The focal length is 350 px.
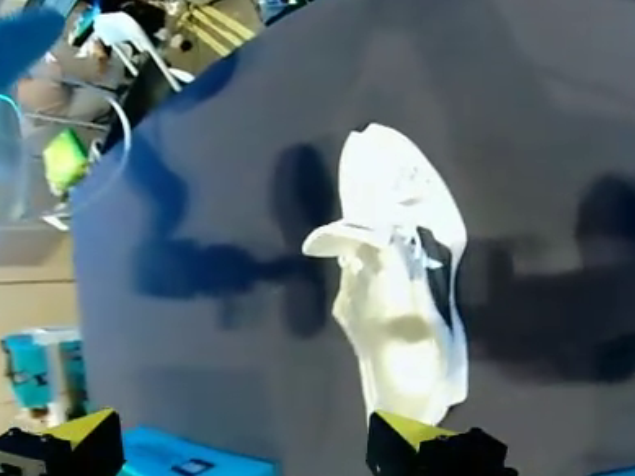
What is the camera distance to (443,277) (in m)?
0.274

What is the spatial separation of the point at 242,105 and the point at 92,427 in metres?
0.488

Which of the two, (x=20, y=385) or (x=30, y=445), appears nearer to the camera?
(x=30, y=445)

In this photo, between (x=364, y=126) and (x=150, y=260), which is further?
(x=150, y=260)

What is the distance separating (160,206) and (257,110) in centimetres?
25.4

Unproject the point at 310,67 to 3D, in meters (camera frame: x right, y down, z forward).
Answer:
(0.001, -0.229, 0.426)

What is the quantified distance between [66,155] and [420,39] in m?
1.794

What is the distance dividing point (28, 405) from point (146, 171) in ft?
4.355

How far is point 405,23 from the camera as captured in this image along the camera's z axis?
0.359 meters

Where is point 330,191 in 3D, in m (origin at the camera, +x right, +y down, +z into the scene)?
(0.016, -0.054, 0.401)

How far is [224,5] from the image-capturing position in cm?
170.5

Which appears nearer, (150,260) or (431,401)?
(431,401)

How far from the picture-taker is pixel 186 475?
1.205 feet

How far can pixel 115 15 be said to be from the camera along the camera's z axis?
789 mm

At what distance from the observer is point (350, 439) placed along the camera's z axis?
357 mm

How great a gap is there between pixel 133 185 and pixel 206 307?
33.1cm

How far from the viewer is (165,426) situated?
0.537 m

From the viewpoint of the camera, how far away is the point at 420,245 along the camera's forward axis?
273mm

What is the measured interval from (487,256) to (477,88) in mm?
175

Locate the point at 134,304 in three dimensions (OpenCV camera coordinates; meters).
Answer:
(-0.358, 0.126, 0.603)

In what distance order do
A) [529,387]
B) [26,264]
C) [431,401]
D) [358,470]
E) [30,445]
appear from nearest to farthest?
[30,445] < [431,401] < [529,387] < [358,470] < [26,264]

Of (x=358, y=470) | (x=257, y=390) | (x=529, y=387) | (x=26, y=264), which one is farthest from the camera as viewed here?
(x=26, y=264)

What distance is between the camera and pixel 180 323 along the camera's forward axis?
1.720 feet
